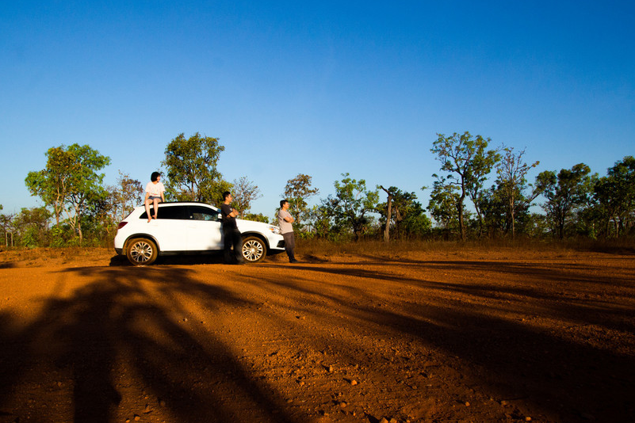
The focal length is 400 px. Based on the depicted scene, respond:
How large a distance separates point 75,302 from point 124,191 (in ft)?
100

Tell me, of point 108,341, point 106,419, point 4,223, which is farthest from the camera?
point 4,223

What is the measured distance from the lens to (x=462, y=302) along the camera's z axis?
4906mm

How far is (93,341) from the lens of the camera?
10.7 ft

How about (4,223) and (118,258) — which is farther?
(4,223)

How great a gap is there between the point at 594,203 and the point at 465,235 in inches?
812

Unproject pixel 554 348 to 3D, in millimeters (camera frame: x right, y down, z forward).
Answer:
(1859, 1096, 3262)

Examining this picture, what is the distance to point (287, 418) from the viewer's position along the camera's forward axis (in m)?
2.17

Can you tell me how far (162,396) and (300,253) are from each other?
1257 centimetres

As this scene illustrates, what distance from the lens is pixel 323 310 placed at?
4.49m

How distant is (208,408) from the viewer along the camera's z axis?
7.36 ft

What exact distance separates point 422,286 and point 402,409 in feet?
12.5

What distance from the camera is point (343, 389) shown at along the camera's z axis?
2.53 meters

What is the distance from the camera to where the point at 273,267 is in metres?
8.17

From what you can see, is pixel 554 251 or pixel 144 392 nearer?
pixel 144 392

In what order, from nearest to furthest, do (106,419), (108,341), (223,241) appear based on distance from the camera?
(106,419) < (108,341) < (223,241)

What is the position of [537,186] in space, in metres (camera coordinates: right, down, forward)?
(20.52, -2.20, 39.64)

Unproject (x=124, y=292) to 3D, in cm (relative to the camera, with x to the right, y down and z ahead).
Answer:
(-258, 109, 505)

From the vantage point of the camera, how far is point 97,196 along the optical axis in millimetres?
31040

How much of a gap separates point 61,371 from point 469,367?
2.94 meters

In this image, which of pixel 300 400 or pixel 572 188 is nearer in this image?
pixel 300 400

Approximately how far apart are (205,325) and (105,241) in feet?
48.6

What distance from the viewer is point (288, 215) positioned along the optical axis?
1086 cm
